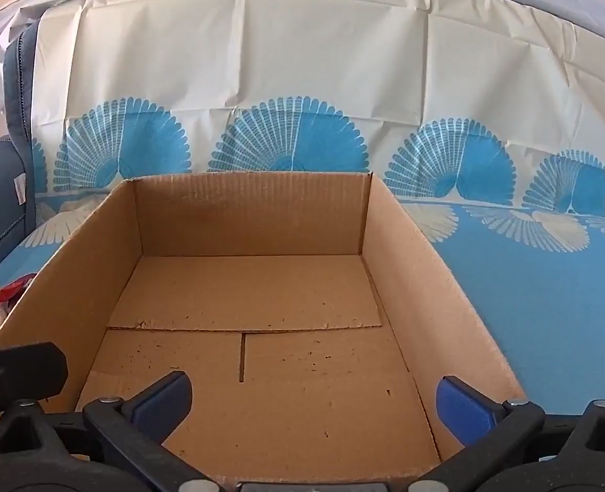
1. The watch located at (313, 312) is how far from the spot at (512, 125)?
Not found
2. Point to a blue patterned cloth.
(604, 327)
